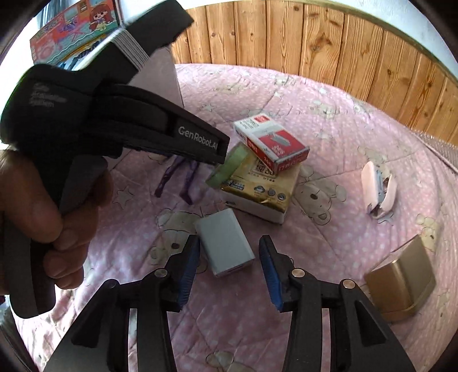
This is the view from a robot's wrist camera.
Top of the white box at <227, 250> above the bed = 0.02 m.
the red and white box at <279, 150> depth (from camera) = 0.13 m.
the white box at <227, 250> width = 0.03 m.
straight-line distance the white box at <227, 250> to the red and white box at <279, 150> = 0.08 m.
